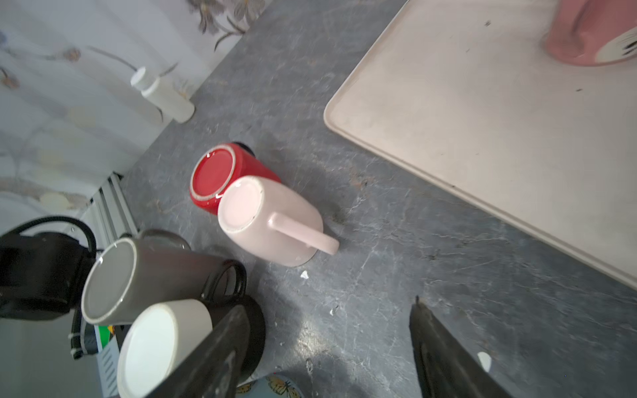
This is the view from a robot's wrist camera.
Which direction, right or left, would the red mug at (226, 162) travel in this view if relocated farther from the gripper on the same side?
Left.

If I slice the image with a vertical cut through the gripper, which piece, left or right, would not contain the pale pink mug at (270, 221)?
Right.

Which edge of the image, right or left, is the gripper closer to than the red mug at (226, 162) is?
Right.

